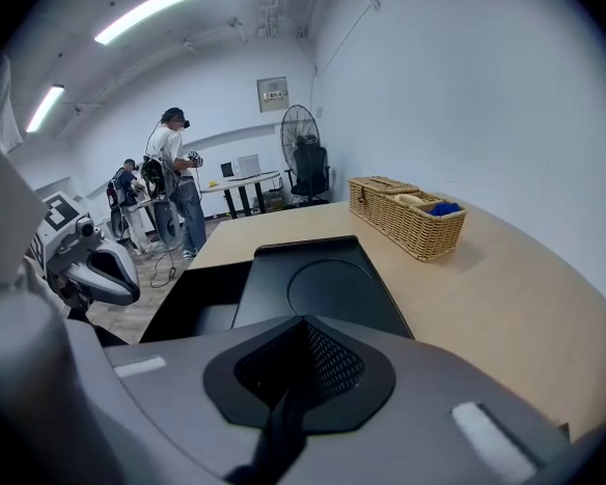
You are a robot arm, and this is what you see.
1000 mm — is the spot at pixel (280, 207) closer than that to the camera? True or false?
False
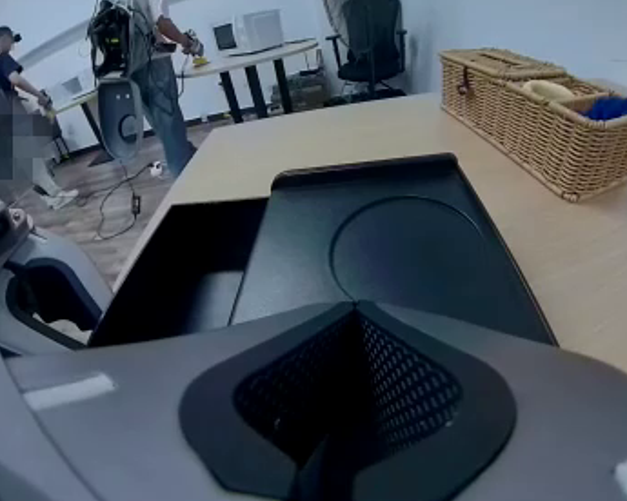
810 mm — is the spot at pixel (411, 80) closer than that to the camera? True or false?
False
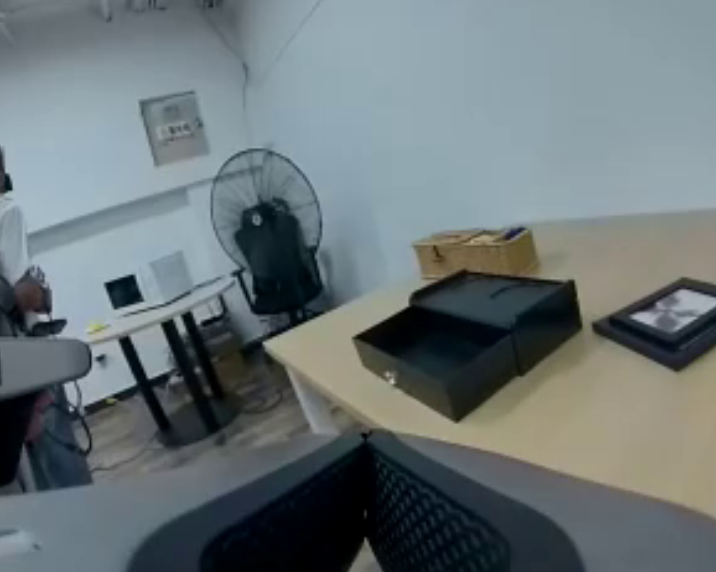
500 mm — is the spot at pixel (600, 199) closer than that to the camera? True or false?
False
